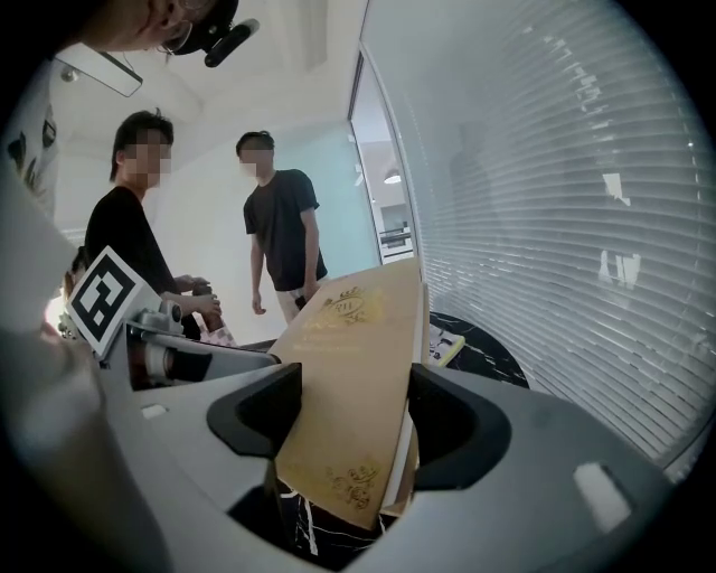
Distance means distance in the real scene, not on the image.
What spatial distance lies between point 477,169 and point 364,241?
1.37 metres

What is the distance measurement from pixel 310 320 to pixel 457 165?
615 millimetres

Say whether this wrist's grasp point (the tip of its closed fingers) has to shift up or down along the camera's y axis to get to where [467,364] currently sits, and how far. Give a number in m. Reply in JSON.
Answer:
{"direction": "down", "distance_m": 0.163}

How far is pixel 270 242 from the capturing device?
87.9 cm

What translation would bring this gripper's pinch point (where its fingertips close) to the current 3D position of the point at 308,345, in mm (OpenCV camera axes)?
(-29, -8, 10)

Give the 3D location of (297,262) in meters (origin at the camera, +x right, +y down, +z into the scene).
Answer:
(-0.339, -0.117, 0.910)

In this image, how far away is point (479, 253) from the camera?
46.3 cm

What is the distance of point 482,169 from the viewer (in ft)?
1.14

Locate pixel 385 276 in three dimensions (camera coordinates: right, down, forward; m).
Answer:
(0.024, -0.006, 0.148)

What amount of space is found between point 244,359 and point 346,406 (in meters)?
0.08

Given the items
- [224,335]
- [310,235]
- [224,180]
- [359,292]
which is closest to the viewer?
[359,292]

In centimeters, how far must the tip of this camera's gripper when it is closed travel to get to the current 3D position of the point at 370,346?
2.2

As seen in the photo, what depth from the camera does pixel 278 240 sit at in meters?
0.86

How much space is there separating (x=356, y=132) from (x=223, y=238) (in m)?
1.77

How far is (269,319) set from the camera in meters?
1.75

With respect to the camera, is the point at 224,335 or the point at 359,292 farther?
the point at 224,335

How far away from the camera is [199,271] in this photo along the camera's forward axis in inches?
58.90

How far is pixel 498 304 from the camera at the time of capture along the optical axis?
0.42 m

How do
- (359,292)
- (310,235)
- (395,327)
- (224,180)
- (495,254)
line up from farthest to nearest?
1. (224,180)
2. (310,235)
3. (495,254)
4. (359,292)
5. (395,327)

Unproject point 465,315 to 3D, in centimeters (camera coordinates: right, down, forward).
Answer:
(42.4, 12.4, 59.1)

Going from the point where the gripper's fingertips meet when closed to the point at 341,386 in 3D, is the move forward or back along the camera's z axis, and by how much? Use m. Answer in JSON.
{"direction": "back", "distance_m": 0.022}

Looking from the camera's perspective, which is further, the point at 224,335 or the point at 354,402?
the point at 224,335

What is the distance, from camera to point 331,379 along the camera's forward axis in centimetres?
9.1

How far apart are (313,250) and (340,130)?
4.881ft

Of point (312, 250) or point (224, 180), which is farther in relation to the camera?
point (224, 180)

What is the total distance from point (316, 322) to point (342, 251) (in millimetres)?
1589

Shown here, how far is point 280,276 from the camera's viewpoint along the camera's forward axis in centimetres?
93.9
